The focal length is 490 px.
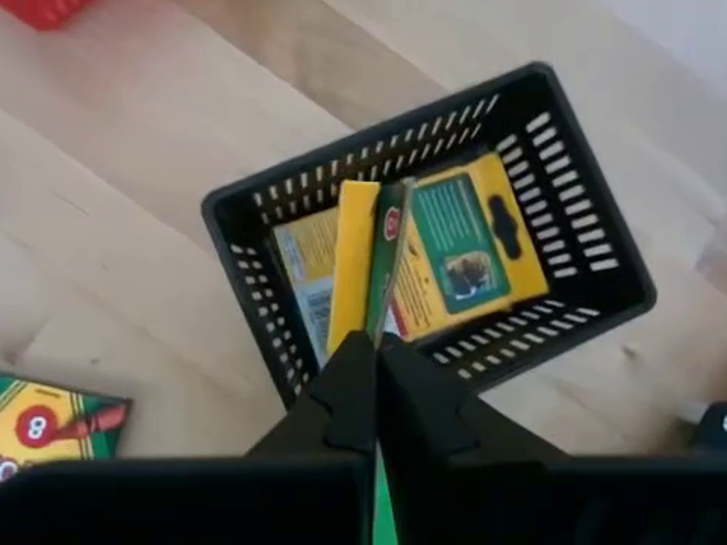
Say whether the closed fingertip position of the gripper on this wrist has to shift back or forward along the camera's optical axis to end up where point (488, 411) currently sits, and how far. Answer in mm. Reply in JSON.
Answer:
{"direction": "back", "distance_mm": 37}

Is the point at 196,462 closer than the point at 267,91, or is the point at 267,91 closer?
the point at 196,462

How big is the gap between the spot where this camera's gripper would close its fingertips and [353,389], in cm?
3.4

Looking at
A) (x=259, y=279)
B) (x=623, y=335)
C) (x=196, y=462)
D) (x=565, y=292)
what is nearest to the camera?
(x=196, y=462)

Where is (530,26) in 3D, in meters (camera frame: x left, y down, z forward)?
(-0.090, -0.134, 0.271)

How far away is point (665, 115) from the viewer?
279mm

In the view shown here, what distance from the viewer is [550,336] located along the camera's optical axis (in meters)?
0.21

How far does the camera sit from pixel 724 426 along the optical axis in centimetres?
24.1

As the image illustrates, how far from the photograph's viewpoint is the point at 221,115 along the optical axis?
241 millimetres

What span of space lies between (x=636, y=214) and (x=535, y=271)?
78 millimetres

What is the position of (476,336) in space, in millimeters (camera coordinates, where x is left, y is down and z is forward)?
(-53, 30, 236)

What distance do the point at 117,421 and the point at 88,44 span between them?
183mm

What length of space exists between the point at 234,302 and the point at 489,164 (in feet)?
0.46

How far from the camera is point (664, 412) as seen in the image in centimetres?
26.5

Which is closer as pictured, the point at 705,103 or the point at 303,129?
the point at 303,129

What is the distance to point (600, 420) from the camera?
26.0cm

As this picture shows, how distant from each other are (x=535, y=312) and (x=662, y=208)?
10.5 cm

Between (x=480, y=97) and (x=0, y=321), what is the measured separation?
9.37 inches

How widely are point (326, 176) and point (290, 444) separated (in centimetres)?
15.6

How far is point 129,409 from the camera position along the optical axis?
0.22 m

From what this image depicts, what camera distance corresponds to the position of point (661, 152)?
27.7 centimetres

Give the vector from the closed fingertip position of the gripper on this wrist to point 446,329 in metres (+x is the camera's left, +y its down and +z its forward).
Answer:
(-0.036, 0.009, 0.128)

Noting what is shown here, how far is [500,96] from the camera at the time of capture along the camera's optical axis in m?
0.21

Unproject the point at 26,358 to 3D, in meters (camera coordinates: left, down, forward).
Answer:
(0.157, 0.040, 0.218)

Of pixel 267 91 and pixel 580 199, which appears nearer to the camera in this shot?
pixel 580 199

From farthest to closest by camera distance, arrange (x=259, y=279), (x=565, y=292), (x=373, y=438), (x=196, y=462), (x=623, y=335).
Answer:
(x=623, y=335), (x=565, y=292), (x=259, y=279), (x=373, y=438), (x=196, y=462)

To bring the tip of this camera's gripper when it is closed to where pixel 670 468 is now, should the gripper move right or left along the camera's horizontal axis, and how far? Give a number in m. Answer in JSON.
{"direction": "right", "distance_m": 0.019}
